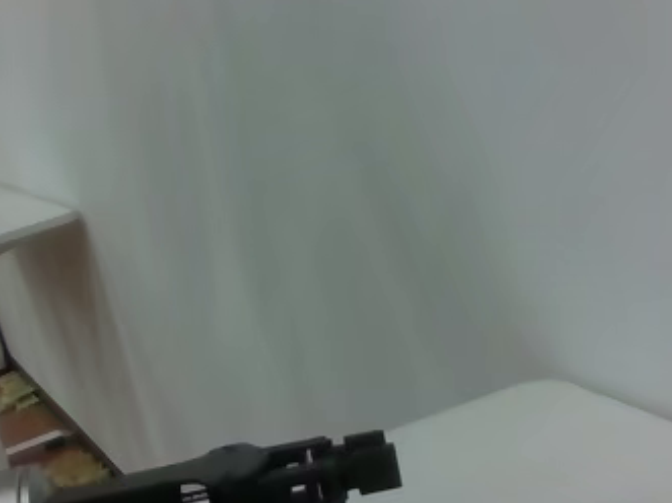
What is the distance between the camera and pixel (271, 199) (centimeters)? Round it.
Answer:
128 cm.
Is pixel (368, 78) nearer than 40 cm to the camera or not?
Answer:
No.
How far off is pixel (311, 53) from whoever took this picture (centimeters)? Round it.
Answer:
109 cm.
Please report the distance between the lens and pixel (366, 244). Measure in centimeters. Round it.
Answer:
111 cm.
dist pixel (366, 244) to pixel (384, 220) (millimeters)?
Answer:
53 mm.
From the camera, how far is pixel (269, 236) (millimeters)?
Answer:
1311 mm.
